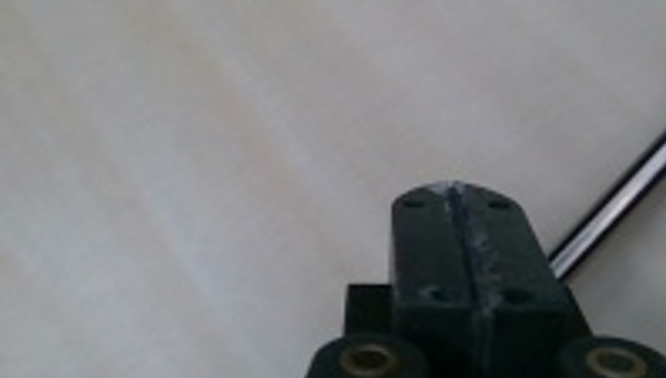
Operator: How far does the pale wooden table at (x=8, y=88) lie from the point of view of this shot? Round it.
Robot: I'd say 0.18 m.
Operator: Please identify which of the surface at (x=71, y=5) and the surface at (x=252, y=326) is nearest the camera.
Robot: The surface at (x=252, y=326) is in front.
Operator: The surface at (x=71, y=5) is how far from the surface at (x=496, y=95)? Round it.
Robot: 0.11 m
Operator: Which of these is closer to the viewer: the surface at (x=496, y=95) or the surface at (x=409, y=275)?
Robot: The nearer one is the surface at (x=409, y=275).
